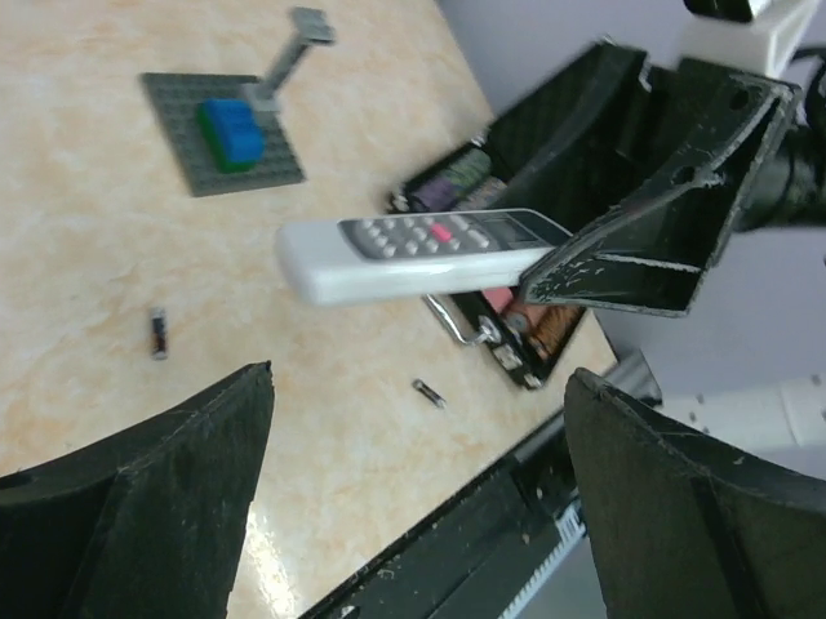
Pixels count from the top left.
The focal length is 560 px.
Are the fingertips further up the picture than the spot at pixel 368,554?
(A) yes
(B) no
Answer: A
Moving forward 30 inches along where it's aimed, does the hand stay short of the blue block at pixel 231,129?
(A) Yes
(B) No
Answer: B
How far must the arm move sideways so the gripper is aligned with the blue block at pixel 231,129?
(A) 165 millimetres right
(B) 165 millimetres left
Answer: B
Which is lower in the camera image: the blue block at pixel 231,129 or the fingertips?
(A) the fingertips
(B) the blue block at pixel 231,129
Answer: A
